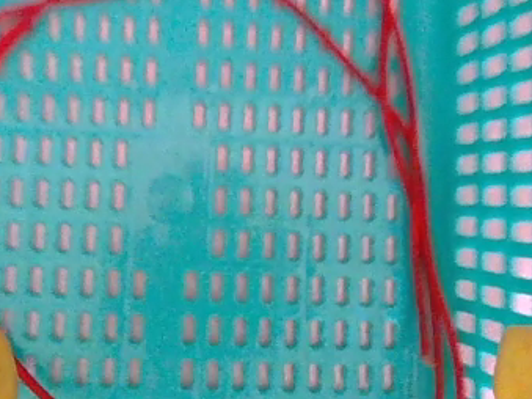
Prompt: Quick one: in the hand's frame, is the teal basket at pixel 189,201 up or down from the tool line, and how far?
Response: Down 0.046 m

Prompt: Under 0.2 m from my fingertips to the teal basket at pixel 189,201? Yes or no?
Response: Yes

